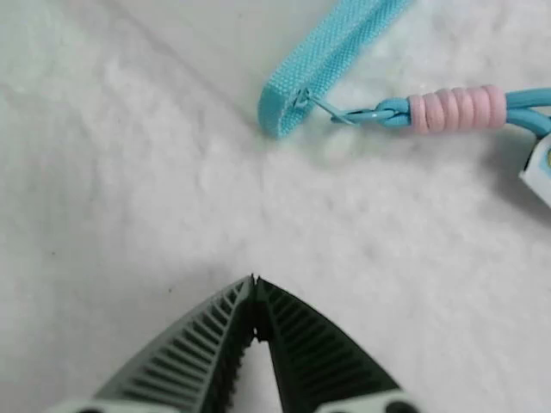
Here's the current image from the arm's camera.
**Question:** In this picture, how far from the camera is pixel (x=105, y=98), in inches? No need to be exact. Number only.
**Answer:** 7

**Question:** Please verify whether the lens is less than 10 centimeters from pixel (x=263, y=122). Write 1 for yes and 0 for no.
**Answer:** 0

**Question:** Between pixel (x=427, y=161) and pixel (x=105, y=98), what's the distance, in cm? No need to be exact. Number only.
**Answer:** 14

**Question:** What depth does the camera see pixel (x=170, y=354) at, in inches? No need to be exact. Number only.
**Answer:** 4

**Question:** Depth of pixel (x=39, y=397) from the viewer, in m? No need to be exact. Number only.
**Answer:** 0.15

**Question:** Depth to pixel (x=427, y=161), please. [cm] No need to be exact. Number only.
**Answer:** 15

